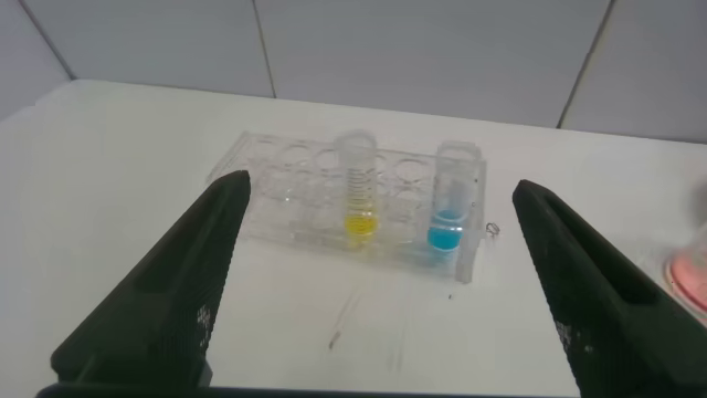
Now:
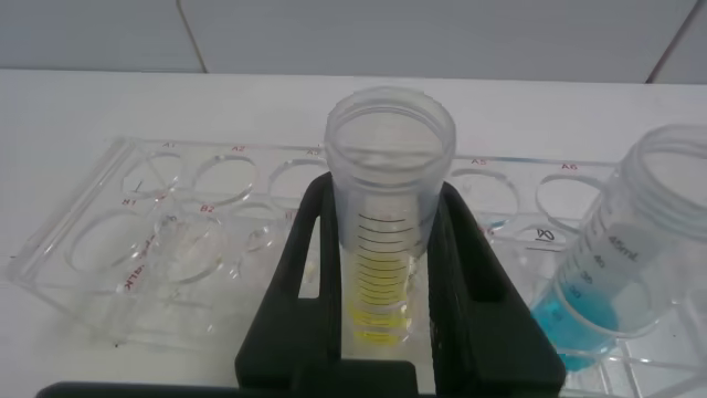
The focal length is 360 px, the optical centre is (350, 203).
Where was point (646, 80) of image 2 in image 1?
[556, 126]
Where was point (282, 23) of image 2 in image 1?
[328, 72]
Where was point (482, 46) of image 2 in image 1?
[452, 96]
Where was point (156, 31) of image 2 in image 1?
[249, 70]
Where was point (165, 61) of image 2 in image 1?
[251, 88]
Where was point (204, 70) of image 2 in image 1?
[275, 96]
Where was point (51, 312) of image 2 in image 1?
hidden
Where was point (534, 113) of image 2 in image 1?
[480, 139]
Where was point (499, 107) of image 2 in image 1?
[460, 134]
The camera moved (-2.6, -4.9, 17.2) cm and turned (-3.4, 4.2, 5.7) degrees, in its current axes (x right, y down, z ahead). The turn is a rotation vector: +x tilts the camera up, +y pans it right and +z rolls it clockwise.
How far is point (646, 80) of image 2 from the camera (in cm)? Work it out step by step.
Same point in image 1: (556, 126)
Lens distortion: small
With the camera's turn undone = (556, 126) rotated by (3.4, -4.2, -5.7) degrees = (516, 88)
Disparity in x = 516 - 646 = -130 px
Pixels from centre = 516 - 350 = 166 px
Depth = (focal length * move right - pixels from centre * move ahead) / disparity = (360 * (-2.6) - 166 * 17.2) / (-130) = (-936 - 2855.2) / (-130) = -3791.2 / (-130) = 29.2 cm
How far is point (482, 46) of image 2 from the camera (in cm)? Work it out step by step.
Same point in image 1: (452, 96)
Lens distortion: small
With the camera's turn undone = (452, 96) rotated by (3.4, -4.2, -5.7) degrees = (414, 66)
Disparity in x = 414 - 482 = -68 px
Pixels from centre = 414 - 350 = 64 px
Depth = (focal length * move right - pixels from centre * move ahead) / disparity = (360 * (-2.6) - 64 * 17.2) / (-68) = (-936 - 1100.8) / (-68) = -2036.8 / (-68) = 30.0 cm
